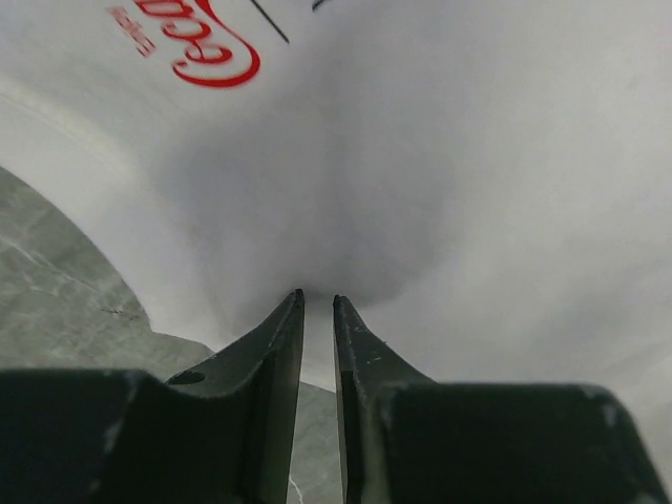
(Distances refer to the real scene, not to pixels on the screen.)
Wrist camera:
Question: The spot at (491, 23) and the spot at (503, 243): distance?
Answer: 3 inches

Question: Determine whether the spot at (405, 124) or the spot at (337, 270) is closer to the camera.
Answer: the spot at (405, 124)

Question: So how far away from us is the spot at (61, 109) in this picture?
Answer: 4 inches

Question: How far from the spot at (337, 270) is the spot at (130, 65)?
Answer: 3 inches

Question: What's the depth to the spot at (511, 257)?
Answer: 6 inches

Question: What's the camera's distance to the spot at (503, 243)?
Answer: 6 inches

Question: What's the depth of the spot at (130, 65) in this frame?
Answer: 4 inches

